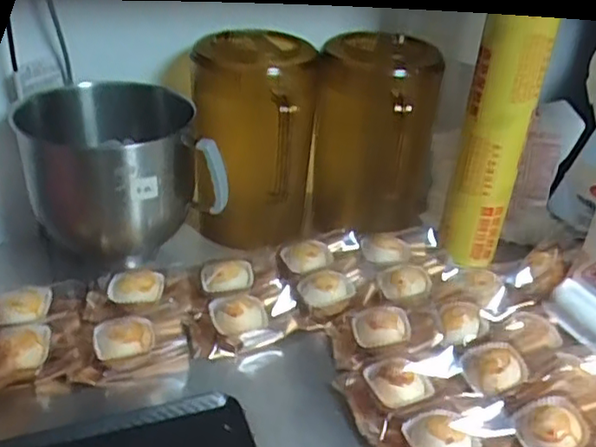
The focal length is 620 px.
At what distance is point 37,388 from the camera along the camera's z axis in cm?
70.6

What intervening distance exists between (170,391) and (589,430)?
1.525 ft

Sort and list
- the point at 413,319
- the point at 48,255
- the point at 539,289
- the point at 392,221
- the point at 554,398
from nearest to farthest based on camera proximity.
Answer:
the point at 554,398, the point at 413,319, the point at 539,289, the point at 48,255, the point at 392,221

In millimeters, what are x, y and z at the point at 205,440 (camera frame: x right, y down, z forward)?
(-94, 222, 638)

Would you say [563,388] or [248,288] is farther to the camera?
[248,288]

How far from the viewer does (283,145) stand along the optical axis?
88.6 centimetres

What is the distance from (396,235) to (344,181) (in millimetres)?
128

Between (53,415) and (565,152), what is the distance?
2.989 ft

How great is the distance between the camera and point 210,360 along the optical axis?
0.755m

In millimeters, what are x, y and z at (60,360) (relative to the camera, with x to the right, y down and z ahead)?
(-269, 155, 705)

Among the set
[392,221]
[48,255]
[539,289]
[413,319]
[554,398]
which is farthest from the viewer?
[392,221]

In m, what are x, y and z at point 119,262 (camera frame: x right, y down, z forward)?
(-0.261, 0.056, 0.911)

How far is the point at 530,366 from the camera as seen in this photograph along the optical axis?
0.712 metres

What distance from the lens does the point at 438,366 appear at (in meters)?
0.695

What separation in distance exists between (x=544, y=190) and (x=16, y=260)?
89.8cm

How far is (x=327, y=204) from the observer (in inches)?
43.18

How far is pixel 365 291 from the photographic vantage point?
2.820ft

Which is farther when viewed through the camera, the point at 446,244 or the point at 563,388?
the point at 446,244

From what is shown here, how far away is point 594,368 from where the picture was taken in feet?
2.398

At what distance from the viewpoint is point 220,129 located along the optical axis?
0.983 metres

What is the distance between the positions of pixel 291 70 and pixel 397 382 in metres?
0.426

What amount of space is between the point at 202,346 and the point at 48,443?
0.210 metres

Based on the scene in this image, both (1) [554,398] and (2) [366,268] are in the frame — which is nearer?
(1) [554,398]
